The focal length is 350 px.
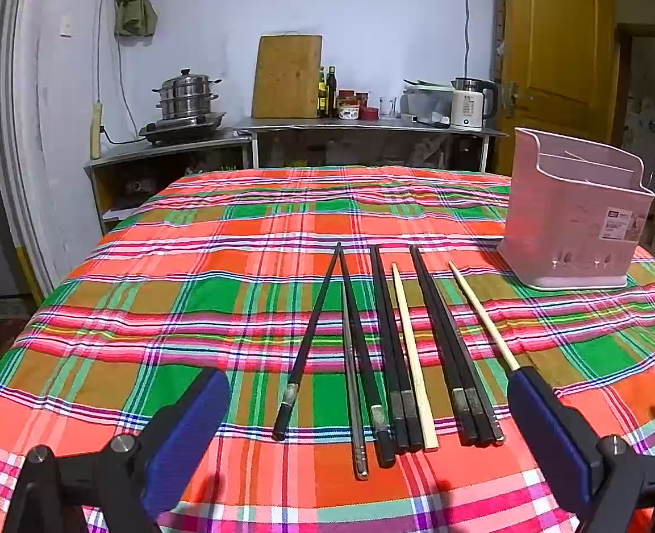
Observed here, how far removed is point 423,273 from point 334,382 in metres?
0.149

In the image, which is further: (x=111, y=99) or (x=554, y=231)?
(x=111, y=99)

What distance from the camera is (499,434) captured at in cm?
15.5

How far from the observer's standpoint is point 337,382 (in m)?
0.206

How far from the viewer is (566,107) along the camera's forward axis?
4.574 feet

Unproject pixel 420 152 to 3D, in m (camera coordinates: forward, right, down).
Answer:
(1.657, 0.461, -0.580)

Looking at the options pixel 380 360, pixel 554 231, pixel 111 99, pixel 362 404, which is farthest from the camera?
pixel 111 99

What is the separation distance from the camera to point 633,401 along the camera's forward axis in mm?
149

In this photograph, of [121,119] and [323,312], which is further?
[121,119]

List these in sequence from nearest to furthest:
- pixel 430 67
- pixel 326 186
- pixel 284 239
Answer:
pixel 284 239, pixel 326 186, pixel 430 67

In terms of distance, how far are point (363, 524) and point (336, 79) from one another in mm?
1790

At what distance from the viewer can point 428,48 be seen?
60.62 inches

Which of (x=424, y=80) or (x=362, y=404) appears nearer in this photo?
(x=362, y=404)

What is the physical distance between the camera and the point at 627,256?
0.266 metres

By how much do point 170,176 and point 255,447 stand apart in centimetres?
148.3

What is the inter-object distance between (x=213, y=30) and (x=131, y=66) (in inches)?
18.41

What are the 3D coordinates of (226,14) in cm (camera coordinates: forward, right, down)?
(135.6, -54.0, -123.8)

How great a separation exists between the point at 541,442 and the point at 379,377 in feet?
0.456

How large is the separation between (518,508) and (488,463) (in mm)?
31

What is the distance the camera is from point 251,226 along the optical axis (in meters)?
0.406

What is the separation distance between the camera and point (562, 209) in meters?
0.249

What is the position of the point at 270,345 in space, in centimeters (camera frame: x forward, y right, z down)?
(23.6, -4.0, 5.4)

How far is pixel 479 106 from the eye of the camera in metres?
1.282
